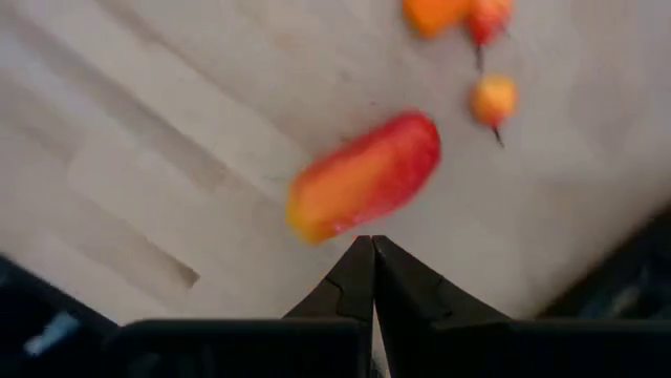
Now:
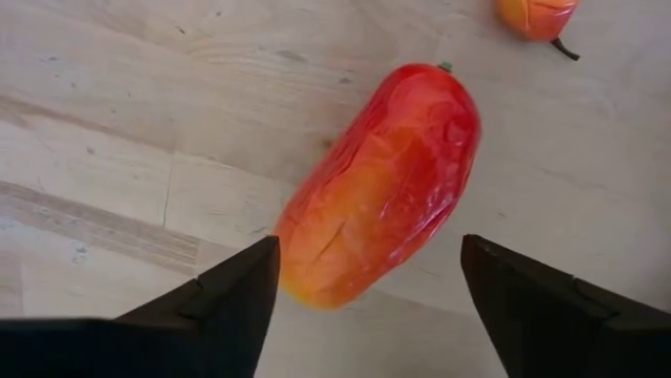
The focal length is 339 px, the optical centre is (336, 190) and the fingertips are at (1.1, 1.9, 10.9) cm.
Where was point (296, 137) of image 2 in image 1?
[328, 127]
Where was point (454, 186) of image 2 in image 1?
[414, 186]
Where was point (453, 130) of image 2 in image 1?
[425, 156]
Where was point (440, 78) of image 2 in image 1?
[428, 125]
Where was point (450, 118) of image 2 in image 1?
[425, 149]
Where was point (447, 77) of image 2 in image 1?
[432, 127]
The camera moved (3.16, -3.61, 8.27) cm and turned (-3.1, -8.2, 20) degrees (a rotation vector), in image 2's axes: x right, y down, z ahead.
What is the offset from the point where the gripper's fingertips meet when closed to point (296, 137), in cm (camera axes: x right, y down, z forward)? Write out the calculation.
Same point in image 1: (328, 127)
Lens distortion: small
Without the rotation = (328, 127) rotated by (3.1, 8.2, -20) degrees = (351, 106)
Shift in x = 351 - 296 = 55 px
Pixels from centre = 351 - 336 = 15 px
Depth = (focal length × move right - pixels from centre × move ahead) / shift = (339 × 3.16 - 15 × 8.27) / 55 = (1071.24 - 124.05) / 55 = 947.19 / 55 = 17.2 cm
Right of the camera = (x - centre x) × depth / focal length = (296 - 336) × 17.2 / 339 = -2.0 cm
Down from the camera = (y - centre y) × depth / focal length = (137 - 190) × 17.2 / 339 = -2.7 cm
Offset = (right, down, depth) - fingertips = (-2.0, -2.7, 17.2) - (1.1, 1.9, 10.9) = (-3.1, -4.6, 6.3) cm
If I closed now, would that point be between the fingertips? no
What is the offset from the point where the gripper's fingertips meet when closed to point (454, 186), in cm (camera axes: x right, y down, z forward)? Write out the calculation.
Same point in image 1: (414, 186)
Lens distortion: small
Without the rotation = (414, 186) rotated by (3.1, 8.2, -20) degrees = (457, 131)
Shift in y = 131 - 186 = -55 px
Pixels from centre = 131 - 190 = -59 px
Depth = (focal length × move down - pixels from centre × move ahead) / shift = (339 × (-3.61) - (-59) × 8.27) / (-55) = (-1223.79 - (-487.93)) / (-55) = -735.86 / (-55) = 13.4 cm
Right of the camera = (x - centre x) × depth / focal length = (454 - 336) × 13.4 / 339 = 4.7 cm
Down from the camera = (y - centre y) × depth / focal length = (186 - 190) × 13.4 / 339 = -0.2 cm
Offset = (right, down, depth) - fingertips = (4.7, -0.2, 13.4) - (1.1, 1.9, 10.9) = (3.6, -2.1, 2.5) cm
If I closed now, would that point be between the fingertips? no
